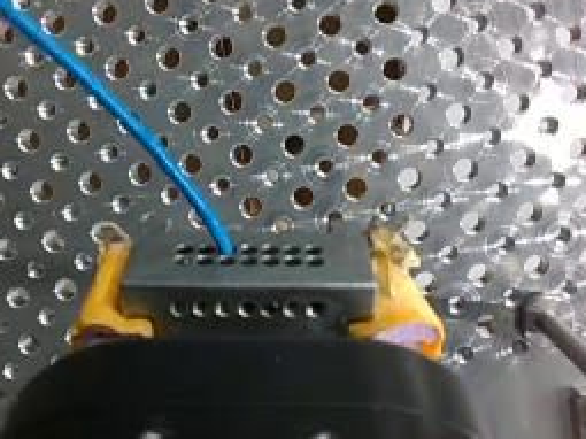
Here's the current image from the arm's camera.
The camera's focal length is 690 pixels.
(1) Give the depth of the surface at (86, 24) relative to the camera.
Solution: 25.1 cm
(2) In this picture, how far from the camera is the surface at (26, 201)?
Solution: 26.4 cm
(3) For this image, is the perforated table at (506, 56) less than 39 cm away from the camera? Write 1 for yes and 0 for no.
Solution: 1
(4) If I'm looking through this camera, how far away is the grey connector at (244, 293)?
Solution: 12.3 cm
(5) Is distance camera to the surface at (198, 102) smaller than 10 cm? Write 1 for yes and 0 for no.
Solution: 0
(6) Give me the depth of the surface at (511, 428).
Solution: 27.6 cm
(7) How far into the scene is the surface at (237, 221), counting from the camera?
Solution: 26.4 cm
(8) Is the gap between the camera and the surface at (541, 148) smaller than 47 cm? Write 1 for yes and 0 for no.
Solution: 1
